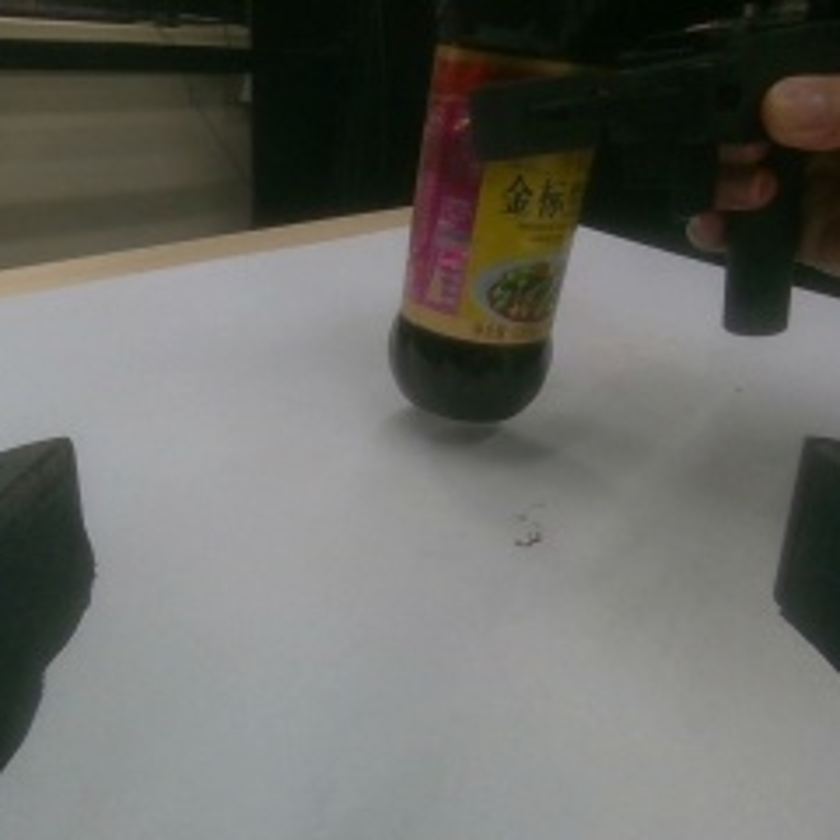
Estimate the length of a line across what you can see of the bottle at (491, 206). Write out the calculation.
Actual size ~ 5.6 cm
Edge pixels: (418, 195), (574, 219)
Size in the image = sqrt((574 - 418)**2 + (219 - 195)**2) = 158 px
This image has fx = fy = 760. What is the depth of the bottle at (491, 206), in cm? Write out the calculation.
Distance from the camera = focal length * actual size / size in the image = 760 * 5.6 / 158 = 26.9 cm
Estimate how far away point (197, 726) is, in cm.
18.8
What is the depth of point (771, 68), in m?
0.217
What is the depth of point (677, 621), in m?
0.238
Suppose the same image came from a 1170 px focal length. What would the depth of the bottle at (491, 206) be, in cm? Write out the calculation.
Distance from the camera = focal length * actual size / size in the image = 1170 * 5.6 / 158 = 41.5 cm
